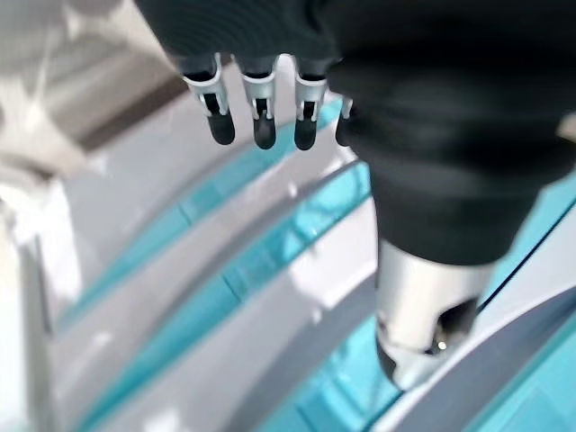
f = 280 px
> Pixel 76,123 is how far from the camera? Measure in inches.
17.5
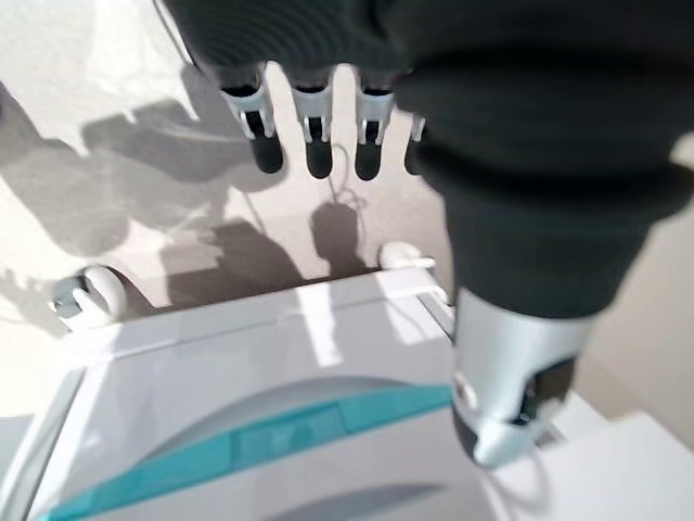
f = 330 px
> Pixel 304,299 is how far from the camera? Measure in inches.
19.0
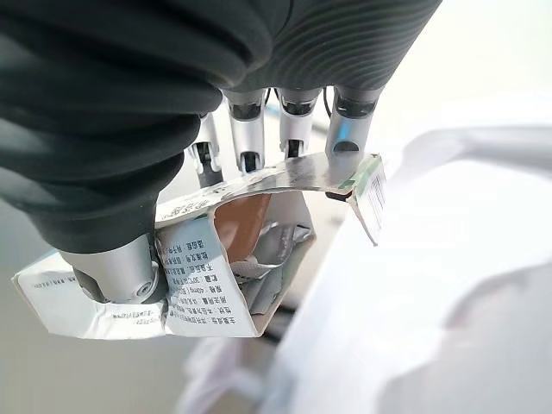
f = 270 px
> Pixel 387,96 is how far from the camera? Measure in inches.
18.7
